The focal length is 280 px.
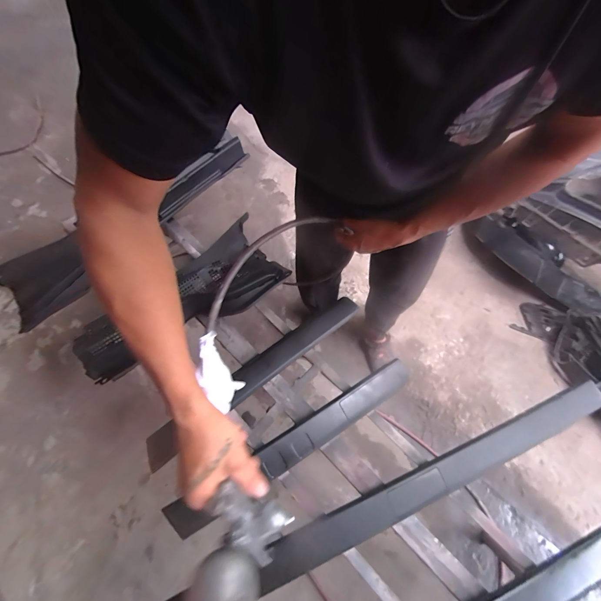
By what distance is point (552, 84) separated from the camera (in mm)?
216

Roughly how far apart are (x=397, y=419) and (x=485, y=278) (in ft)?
2.63

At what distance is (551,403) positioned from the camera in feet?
2.31

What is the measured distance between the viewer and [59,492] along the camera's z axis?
0.94 metres

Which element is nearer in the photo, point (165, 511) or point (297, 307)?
point (165, 511)

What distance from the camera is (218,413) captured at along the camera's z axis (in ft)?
1.06

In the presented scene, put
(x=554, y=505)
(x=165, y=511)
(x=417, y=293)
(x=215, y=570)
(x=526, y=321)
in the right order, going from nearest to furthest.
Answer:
(x=215, y=570) → (x=165, y=511) → (x=417, y=293) → (x=554, y=505) → (x=526, y=321)

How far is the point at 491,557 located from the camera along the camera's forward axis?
0.96m

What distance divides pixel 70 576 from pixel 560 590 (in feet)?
4.29

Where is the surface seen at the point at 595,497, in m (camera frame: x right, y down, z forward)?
(1.054, 0.706, 1.007)

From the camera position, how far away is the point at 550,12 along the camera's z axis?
0.17m

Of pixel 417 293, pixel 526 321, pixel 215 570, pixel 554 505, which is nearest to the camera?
pixel 215 570

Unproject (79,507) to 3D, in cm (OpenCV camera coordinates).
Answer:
(-73.6, 69.0, 93.9)

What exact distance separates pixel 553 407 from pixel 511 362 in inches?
22.68

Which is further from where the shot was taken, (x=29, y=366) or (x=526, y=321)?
(x=526, y=321)

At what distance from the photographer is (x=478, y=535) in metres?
0.97

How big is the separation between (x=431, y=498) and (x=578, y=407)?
0.46 metres

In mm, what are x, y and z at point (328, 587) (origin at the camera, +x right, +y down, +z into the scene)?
(92, 947, 928)

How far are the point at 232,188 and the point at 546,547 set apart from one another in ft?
6.55

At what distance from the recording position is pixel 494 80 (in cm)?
20.8

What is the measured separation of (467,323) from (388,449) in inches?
26.28

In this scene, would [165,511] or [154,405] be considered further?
[154,405]

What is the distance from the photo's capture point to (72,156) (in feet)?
5.12
